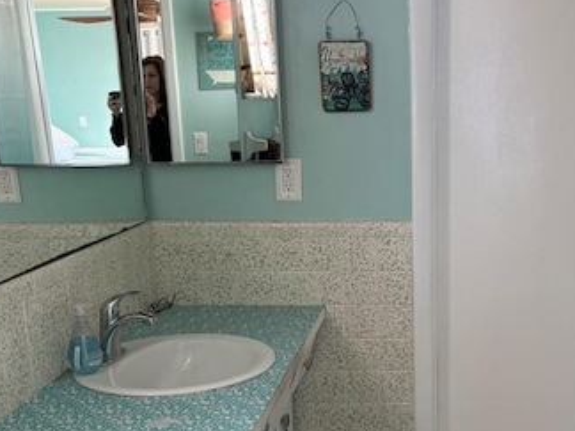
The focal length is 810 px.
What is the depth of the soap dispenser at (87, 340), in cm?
193.8
